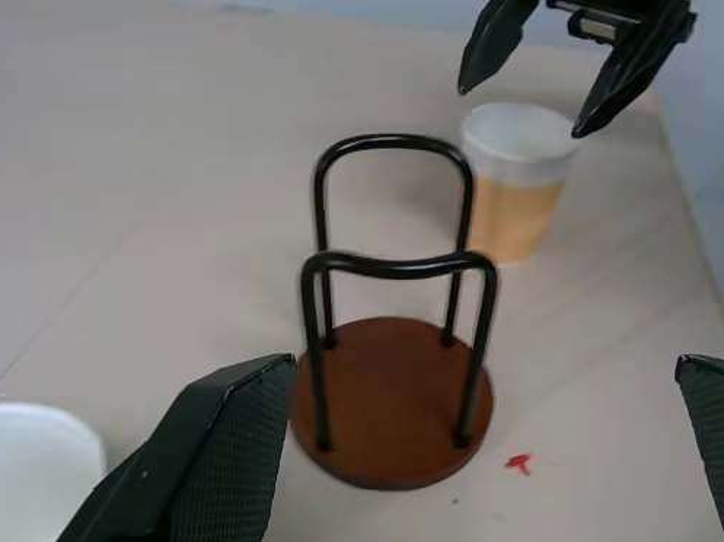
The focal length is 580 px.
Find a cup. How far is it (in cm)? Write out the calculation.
Location: (520, 147)
Endpoints: (518, 104), (528, 255)
Span in pixels = sqrt((528 - 518)^2 + (255 - 104)^2) = 151 px
Actual span ≈ 9.4 cm
Depth = focal length * actual span / span in pixels = 580 * 9.4 / 151 = 36.1 cm
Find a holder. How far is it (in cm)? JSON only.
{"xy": [391, 410], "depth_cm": 28.3}
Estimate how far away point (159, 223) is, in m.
0.385
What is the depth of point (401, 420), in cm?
27.9
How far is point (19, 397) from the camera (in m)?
0.285
